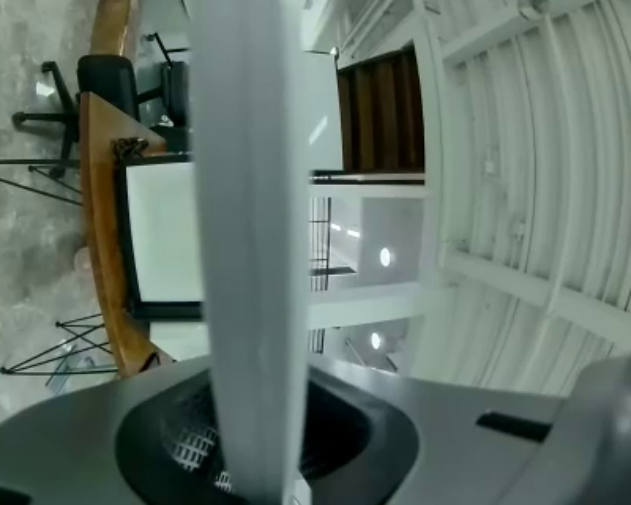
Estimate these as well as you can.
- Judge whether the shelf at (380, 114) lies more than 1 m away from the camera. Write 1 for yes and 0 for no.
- 1
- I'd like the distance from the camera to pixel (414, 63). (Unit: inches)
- 74.5 in.
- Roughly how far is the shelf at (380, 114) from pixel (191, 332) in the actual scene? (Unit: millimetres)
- 2578 mm or so.
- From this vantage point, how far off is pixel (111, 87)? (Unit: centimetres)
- Maybe 61.8 cm.
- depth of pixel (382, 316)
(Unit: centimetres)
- The camera is 195.2 cm from pixel (382, 316).
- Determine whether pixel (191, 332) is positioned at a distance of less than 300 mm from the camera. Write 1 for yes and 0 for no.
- 0
